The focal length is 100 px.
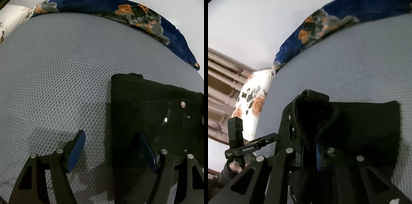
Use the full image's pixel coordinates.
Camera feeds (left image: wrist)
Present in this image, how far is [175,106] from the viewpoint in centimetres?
11.9

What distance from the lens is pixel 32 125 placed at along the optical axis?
0.11 meters

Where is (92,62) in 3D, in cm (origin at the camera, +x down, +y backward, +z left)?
(-7.5, -17.4, 1.9)

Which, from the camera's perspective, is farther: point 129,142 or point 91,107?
point 91,107

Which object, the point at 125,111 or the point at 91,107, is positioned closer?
the point at 125,111

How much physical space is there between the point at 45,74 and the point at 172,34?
0.51 m

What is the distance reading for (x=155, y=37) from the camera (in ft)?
1.10

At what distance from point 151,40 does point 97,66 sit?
32.6 centimetres

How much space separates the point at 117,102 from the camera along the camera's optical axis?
0.418 feet

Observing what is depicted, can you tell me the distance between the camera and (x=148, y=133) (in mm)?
107

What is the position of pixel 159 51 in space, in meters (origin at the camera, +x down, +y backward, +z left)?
(-0.202, -0.292, -0.216)

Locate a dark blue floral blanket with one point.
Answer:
(143, 16)

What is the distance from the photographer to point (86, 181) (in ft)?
0.31

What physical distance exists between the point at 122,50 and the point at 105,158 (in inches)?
9.22

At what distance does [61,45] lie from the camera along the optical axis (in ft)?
0.58

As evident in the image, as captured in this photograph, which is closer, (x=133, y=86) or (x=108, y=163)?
(x=108, y=163)

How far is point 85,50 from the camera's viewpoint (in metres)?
0.19

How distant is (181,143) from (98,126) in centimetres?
12.8
